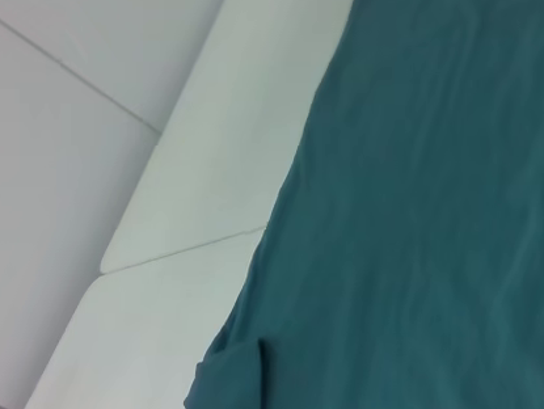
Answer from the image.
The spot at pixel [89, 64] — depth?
About 0.992 m.
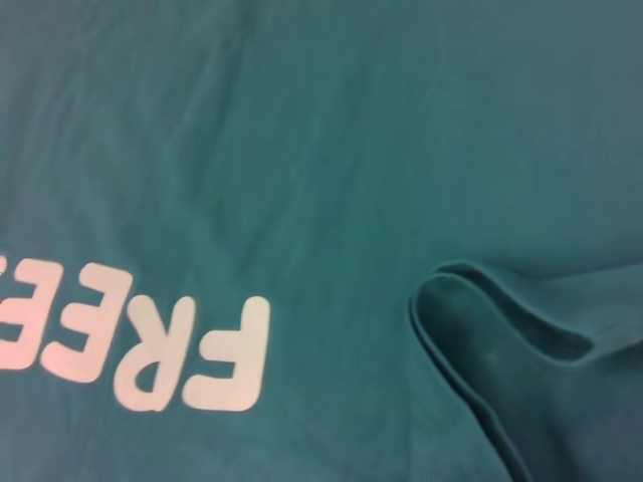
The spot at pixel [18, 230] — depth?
About 0.317 m.
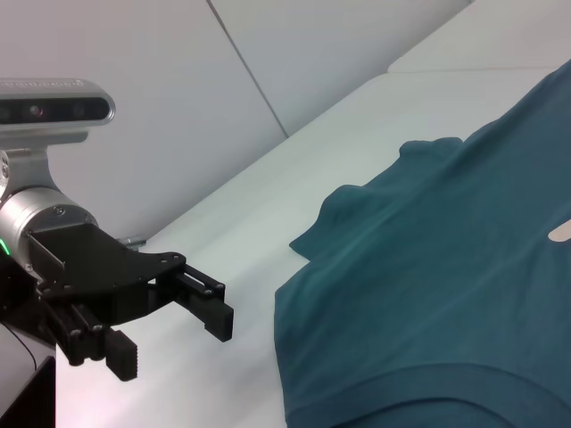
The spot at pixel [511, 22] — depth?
About 0.707 m.
